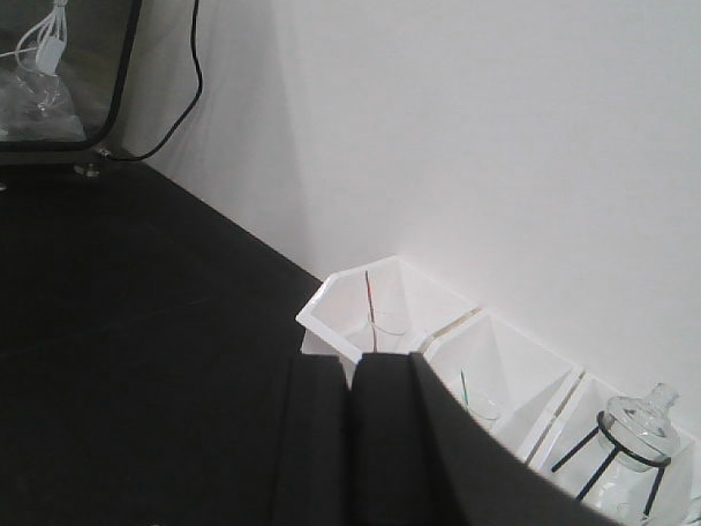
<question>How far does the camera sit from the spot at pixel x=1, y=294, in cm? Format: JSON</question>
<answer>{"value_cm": 64.8}</answer>
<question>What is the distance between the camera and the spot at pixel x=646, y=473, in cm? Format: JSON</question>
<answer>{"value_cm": 61.2}</answer>
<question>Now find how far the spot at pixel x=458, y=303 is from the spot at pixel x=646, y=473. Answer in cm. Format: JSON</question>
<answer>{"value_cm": 32.2}</answer>
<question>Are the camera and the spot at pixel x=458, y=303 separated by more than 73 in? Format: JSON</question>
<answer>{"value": false}</answer>
